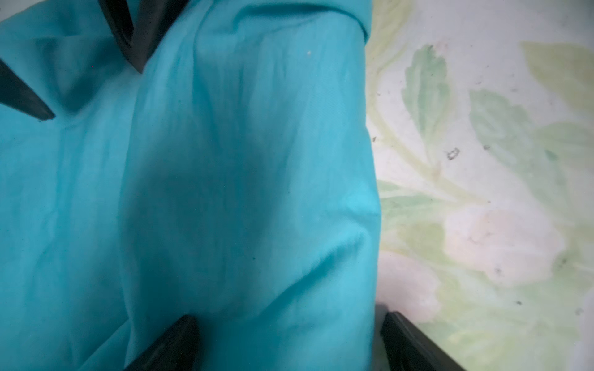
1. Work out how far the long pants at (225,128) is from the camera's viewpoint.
9.7 centimetres.
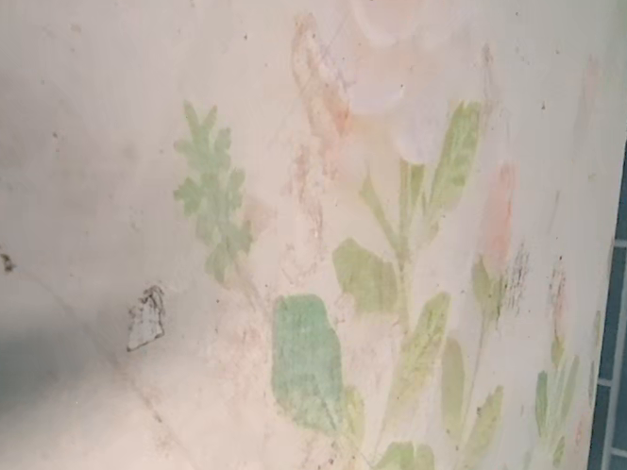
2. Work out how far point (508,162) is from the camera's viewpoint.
31.1 centimetres.
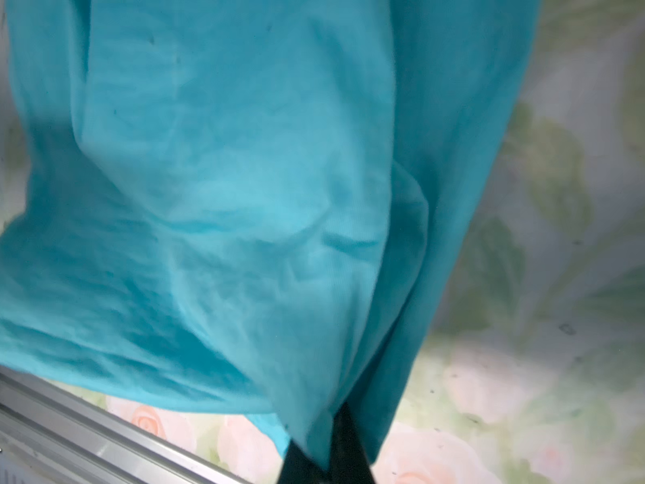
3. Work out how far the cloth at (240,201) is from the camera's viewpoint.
11.8 centimetres.
